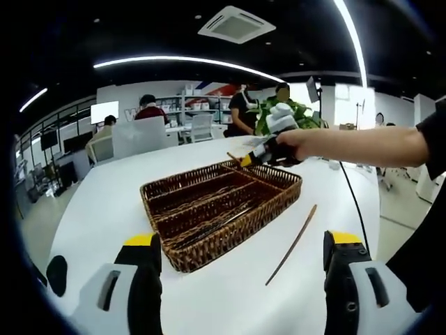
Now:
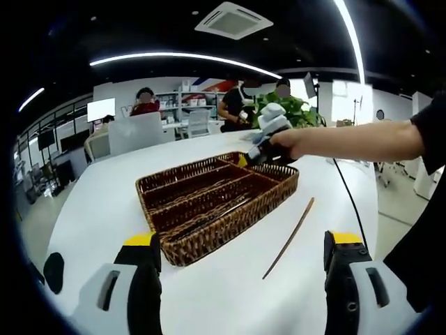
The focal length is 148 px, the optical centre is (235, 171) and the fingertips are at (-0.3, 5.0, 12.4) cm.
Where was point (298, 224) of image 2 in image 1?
[301, 231]
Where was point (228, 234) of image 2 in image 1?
[232, 241]
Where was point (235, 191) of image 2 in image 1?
[239, 198]
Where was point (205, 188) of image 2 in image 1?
[209, 194]
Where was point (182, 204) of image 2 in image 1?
[187, 211]
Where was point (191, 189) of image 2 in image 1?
[196, 196]
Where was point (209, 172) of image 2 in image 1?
[213, 179]
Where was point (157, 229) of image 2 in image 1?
[162, 236]
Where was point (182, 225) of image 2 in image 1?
[187, 232]
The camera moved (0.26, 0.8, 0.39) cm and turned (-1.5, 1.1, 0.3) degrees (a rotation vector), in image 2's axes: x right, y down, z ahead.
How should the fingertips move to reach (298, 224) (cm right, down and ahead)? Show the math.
In image 1: (301, 231)
Lens distortion: too large to triangulate
Estimated depth ~ 25.0 cm
Right of the camera ~ 11.9 cm
Down from the camera ~ 10.0 cm
From the fingertips = (right, down, depth) - fingertips = (11.9, 10.0, 25.0) - (-0.3, 5.0, 12.4) = (12.2, 5.0, 12.6) cm
Between the fingers? no
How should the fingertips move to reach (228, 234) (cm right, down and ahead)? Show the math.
In image 1: (232, 241)
Lens distortion: small
Corrected for the turn = (232, 241) rotated by (1.5, -1.1, -0.3) degrees = (230, 236)
Disparity in x = 230 - 228 = 2 px, too small to triangulate
Estimated depth ~ 21.2 cm
Right of the camera ~ -1.2 cm
Down from the camera ~ 9.6 cm
From the fingertips = (right, down, depth) - fingertips = (-1.2, 9.6, 21.2) - (-0.3, 5.0, 12.4) = (-0.9, 4.6, 8.8) cm
Between the fingers? no
